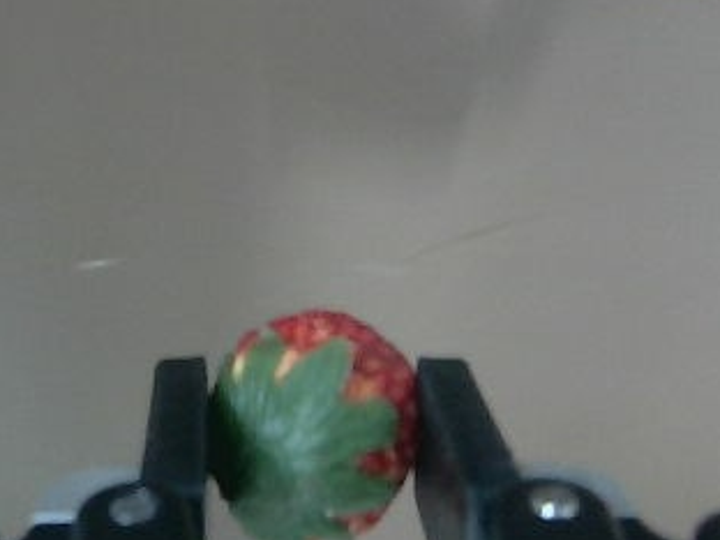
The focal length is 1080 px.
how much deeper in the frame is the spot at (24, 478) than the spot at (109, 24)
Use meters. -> 0.060 m
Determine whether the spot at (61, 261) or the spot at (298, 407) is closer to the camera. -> the spot at (298, 407)
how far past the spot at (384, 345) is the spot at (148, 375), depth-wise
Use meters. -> 0.086 m
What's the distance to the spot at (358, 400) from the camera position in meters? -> 0.139 m
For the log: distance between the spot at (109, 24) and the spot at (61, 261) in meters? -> 0.053 m
